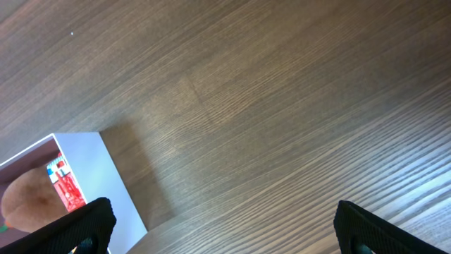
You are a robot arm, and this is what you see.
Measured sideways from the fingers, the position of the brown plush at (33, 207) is 27.0 cm left.
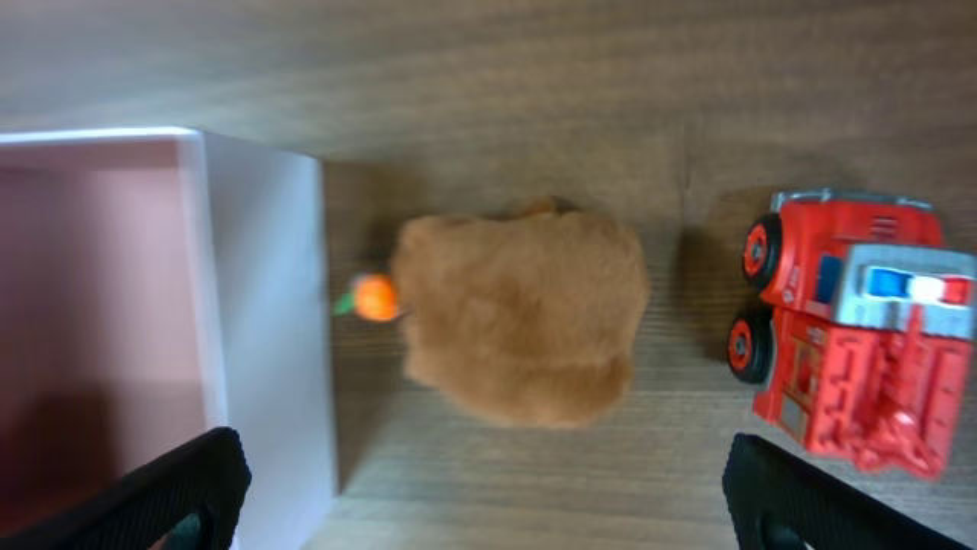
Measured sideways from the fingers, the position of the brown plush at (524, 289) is 1.5 cm right.
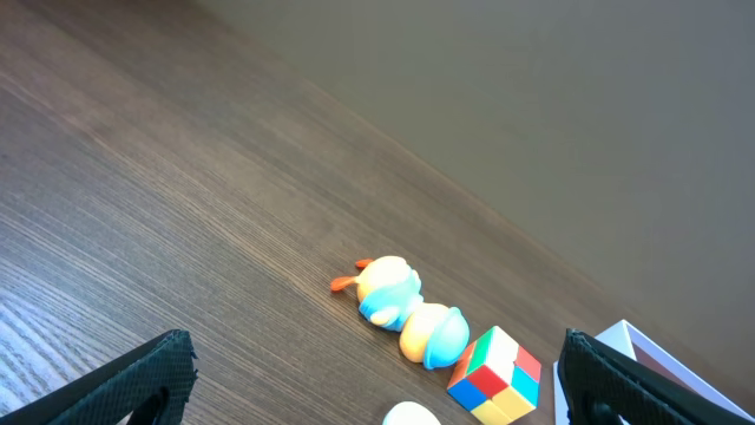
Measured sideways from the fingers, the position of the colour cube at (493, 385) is 8.8 cm right.
